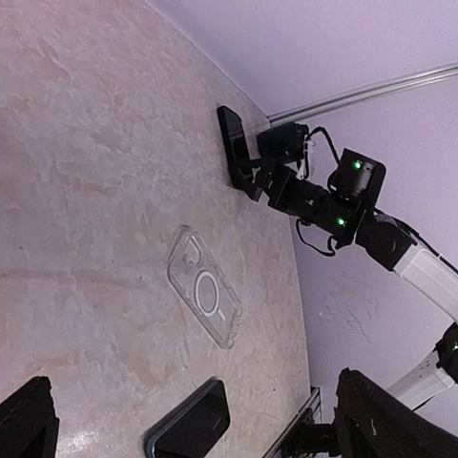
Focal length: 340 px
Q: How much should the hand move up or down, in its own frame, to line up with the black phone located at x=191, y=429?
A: down 23.5 cm
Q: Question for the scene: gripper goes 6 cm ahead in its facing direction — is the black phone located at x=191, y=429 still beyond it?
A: yep
